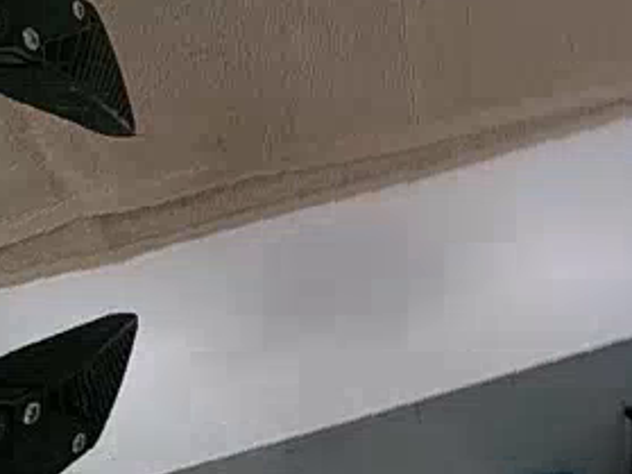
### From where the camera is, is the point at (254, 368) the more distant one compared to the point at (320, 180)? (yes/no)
Yes.

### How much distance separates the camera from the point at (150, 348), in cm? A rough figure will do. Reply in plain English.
The point at (150, 348) has a depth from the camera of 30 cm.

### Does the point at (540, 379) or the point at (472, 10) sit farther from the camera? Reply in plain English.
From the camera's viewpoint, the farther of the point at (540, 379) and the point at (472, 10) is the point at (540, 379).

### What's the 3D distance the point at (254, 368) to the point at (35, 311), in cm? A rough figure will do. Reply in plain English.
Taking depth into account, the point at (254, 368) and the point at (35, 311) are 14 cm apart.

